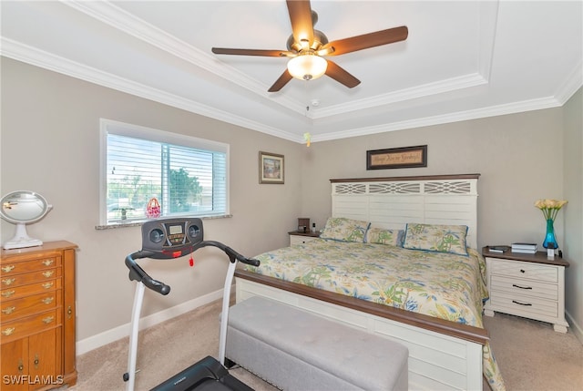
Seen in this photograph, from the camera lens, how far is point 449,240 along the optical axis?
310cm

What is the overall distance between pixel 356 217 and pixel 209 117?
2.70 metres

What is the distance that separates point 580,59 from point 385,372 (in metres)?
3.02

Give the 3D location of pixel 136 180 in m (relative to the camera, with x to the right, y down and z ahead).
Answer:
(-1.62, -0.15, 2.71)

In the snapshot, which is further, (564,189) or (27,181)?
(564,189)

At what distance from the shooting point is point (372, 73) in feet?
9.05

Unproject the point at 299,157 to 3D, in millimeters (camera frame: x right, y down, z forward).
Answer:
(150, -740, 5031)

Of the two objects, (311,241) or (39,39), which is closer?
(39,39)

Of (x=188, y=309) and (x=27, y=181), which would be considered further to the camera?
(x=188, y=309)

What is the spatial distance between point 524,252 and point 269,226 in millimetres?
3336

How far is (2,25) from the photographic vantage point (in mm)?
1747

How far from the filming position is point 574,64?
7.60 ft

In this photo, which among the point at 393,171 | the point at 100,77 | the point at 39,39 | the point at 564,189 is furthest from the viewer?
the point at 393,171

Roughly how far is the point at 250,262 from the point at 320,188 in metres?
3.12

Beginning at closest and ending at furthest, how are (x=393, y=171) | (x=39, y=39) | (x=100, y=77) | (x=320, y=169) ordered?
(x=39, y=39) < (x=100, y=77) < (x=393, y=171) < (x=320, y=169)

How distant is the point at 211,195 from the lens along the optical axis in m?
3.54

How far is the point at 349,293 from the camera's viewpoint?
7.02 ft

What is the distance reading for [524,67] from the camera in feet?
7.86

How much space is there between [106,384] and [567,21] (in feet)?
13.8

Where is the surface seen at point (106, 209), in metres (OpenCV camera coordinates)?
(-1.75, 0.13, 2.46)

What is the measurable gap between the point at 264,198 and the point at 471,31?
10.5 feet

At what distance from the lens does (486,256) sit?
299 cm

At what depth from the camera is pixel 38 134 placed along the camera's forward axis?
6.88 ft
